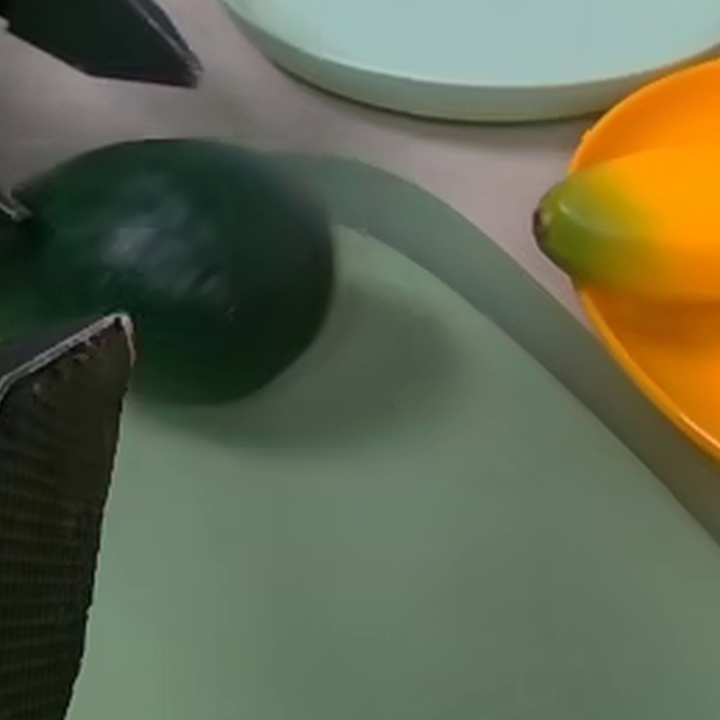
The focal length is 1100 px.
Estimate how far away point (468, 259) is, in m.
0.277
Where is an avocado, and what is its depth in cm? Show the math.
Pixel: (165, 265)
Edge pixels: (28, 215), (326, 315)
Apparent span = sqrt((326 - 28)^2 + (315 - 215)^2) = 314 px
Physical span ≈ 6.3 cm
Distance = focal length * physical span / apparent span = 1100 * 6.3 / 314 = 22.1 cm
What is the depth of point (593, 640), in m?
0.198
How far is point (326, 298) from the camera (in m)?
0.236
